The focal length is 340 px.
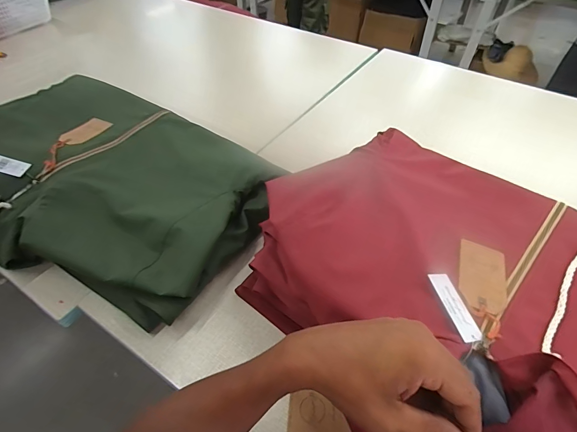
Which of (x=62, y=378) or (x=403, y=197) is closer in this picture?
(x=403, y=197)

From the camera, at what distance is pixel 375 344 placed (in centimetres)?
23.3

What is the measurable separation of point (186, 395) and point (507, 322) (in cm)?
36.1

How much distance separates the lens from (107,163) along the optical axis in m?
0.646

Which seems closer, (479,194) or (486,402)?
(486,402)

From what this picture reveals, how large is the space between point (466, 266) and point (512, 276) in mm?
58

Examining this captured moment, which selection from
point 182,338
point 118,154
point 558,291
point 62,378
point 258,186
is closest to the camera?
point 558,291

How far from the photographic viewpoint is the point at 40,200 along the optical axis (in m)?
0.554

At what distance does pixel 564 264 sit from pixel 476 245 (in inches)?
4.07

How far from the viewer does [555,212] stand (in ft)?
1.547

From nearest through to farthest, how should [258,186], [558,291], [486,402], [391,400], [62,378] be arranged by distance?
[391,400]
[486,402]
[558,291]
[258,186]
[62,378]

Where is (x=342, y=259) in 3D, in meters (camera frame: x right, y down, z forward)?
(0.066, 0.054, 0.415)

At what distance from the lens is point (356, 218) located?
0.445m

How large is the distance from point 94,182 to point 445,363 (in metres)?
0.632

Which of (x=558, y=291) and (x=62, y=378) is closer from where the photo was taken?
(x=558, y=291)

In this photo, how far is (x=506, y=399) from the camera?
0.327m

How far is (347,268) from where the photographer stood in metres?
0.412

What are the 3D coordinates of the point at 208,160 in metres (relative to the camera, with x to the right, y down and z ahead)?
(-0.170, -0.116, 0.723)

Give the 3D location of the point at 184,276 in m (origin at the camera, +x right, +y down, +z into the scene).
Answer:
(-0.144, 0.085, 0.471)

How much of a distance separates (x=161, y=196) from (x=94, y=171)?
0.126 m

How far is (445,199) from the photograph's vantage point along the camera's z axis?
0.482 meters

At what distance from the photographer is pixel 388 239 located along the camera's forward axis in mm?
437

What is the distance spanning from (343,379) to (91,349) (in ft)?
4.635
